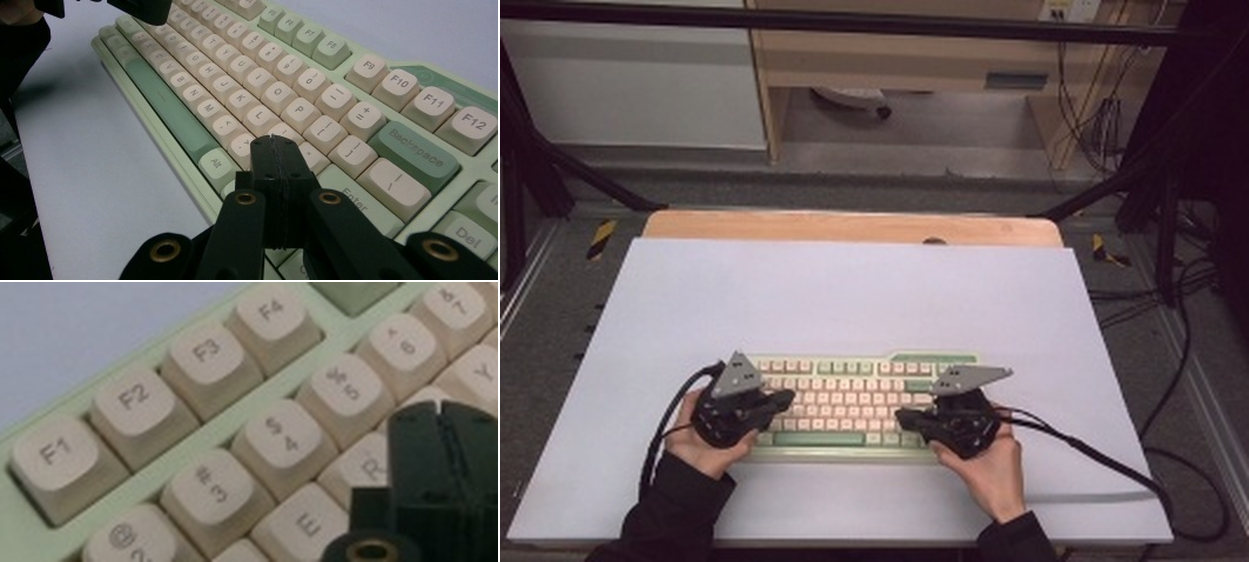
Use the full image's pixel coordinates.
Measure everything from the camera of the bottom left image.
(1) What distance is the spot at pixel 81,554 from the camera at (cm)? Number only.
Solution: 13.7
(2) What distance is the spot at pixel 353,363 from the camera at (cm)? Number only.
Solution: 14.4
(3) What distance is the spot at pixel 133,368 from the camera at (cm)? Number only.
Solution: 14.5
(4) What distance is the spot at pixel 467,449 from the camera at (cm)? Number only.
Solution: 8.1
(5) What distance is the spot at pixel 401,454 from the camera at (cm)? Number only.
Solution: 8.3
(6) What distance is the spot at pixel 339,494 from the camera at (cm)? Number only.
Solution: 13.1
